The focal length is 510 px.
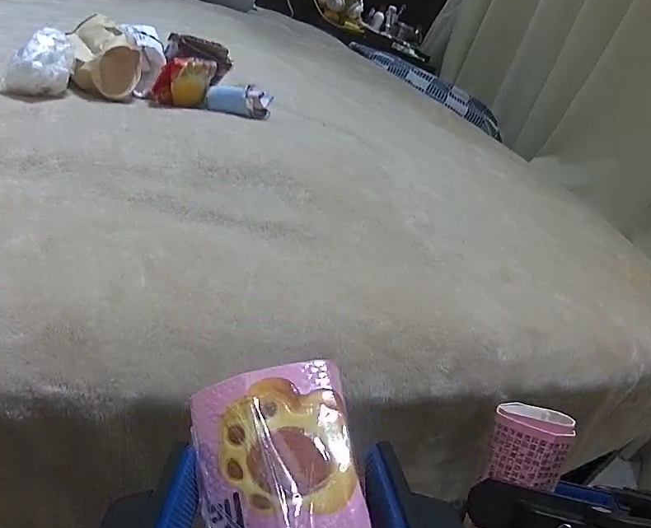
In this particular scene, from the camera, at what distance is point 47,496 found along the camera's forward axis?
186 mm

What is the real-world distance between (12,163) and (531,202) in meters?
0.64

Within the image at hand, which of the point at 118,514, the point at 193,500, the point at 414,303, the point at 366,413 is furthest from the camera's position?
the point at 414,303

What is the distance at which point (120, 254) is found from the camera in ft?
0.73

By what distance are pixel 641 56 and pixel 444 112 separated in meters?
0.66

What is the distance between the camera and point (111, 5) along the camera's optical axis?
783mm

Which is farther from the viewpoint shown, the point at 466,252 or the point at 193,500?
the point at 466,252

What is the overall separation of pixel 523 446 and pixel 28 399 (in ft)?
0.60

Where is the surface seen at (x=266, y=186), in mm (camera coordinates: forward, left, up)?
(313, 36, 48)

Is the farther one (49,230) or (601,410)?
(601,410)

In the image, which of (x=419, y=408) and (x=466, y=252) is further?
(x=466, y=252)

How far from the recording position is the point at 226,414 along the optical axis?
114 mm

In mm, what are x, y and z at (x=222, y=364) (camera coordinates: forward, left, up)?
(211, 44, -42)

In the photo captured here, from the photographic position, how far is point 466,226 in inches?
16.82

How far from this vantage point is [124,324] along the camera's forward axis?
19.6cm

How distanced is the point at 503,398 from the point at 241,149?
0.771ft

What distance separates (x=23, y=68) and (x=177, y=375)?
0.26 m

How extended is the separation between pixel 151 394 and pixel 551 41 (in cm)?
186.0

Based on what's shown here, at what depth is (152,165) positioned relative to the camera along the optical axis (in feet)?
0.94

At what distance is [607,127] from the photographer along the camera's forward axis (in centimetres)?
126.0

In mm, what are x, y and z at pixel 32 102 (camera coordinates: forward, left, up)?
(303, 200, 120)

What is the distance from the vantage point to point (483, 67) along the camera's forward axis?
75.65 inches

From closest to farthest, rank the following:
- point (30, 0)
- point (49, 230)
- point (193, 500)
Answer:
point (193, 500) → point (49, 230) → point (30, 0)
